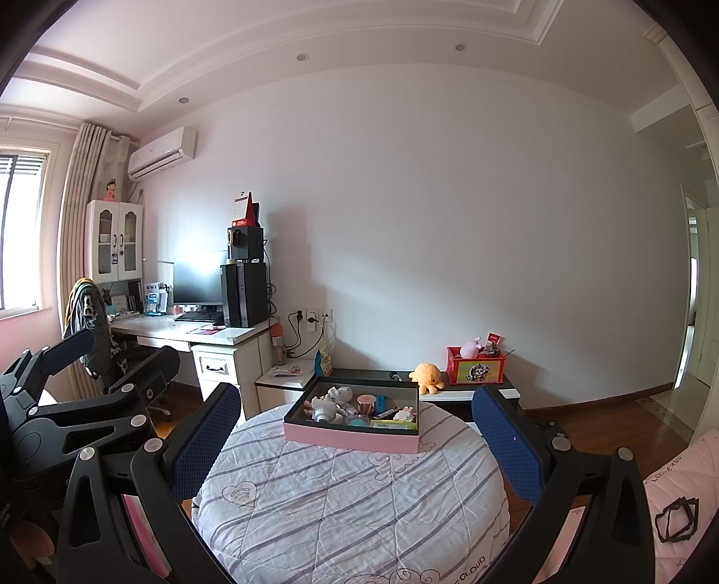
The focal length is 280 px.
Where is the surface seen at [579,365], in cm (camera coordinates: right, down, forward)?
(162.6, 41.6, 148.8)

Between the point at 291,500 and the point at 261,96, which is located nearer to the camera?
the point at 291,500

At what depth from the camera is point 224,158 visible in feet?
5.629

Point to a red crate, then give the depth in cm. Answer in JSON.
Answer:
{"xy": [476, 365], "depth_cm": 141.7}

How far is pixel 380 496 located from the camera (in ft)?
1.231

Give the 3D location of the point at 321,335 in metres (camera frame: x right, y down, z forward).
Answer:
(-0.205, 0.172, 1.735)

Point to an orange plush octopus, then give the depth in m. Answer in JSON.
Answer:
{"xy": [426, 376], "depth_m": 1.387}

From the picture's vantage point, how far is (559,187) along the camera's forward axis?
1371 millimetres

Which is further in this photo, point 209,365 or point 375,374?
point 375,374

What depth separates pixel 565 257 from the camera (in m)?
1.429

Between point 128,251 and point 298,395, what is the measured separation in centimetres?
199.3

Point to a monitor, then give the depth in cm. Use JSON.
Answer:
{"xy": [200, 278], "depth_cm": 169.3}

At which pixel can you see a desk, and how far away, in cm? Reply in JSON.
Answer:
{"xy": [217, 338], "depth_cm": 129.8}

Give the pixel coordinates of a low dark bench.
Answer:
[359, 374]

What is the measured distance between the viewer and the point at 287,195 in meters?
1.676

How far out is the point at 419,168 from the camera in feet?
5.011

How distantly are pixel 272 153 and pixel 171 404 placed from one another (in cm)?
208.1

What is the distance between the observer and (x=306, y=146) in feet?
5.298

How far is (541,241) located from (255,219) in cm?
180.9

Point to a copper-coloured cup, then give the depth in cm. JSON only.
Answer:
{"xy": [366, 404], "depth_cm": 60.2}

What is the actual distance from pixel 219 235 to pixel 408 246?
1320 millimetres

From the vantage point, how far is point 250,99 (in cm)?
161.6

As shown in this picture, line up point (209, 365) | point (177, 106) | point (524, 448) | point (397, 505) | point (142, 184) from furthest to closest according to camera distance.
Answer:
point (142, 184), point (177, 106), point (209, 365), point (397, 505), point (524, 448)
